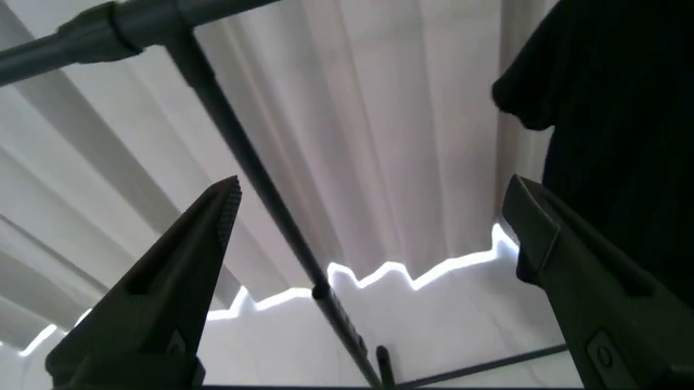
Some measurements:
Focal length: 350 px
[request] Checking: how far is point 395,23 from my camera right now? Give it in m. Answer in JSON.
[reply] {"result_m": 0.648}
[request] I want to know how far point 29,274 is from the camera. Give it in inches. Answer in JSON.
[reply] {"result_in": 44.1}
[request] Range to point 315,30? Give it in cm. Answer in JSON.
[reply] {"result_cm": 65.3}
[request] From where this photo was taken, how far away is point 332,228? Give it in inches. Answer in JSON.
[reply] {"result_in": 43.0}
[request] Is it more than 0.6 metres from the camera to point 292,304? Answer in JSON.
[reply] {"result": true}
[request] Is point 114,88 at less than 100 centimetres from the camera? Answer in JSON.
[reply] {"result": true}
